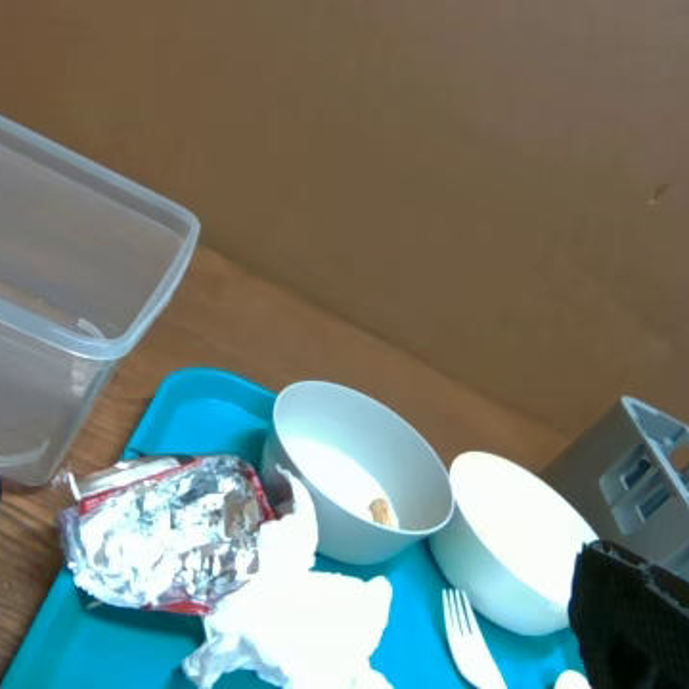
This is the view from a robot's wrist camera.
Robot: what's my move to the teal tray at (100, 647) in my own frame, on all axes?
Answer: About 2.8 inches to the left, 5.7 inches down and 3.8 inches forward.
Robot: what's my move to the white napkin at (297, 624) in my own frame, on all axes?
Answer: About 0.3 inches to the right, 6.0 inches down and 4.6 inches forward.
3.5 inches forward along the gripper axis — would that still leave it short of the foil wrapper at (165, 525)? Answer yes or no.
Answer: Yes
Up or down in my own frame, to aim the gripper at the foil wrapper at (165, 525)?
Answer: In the tool frame, pointing straight at the foil wrapper at (165, 525) requires the gripper to move down.
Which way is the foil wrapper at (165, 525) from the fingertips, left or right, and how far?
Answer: From here, 1.9 inches to the left.
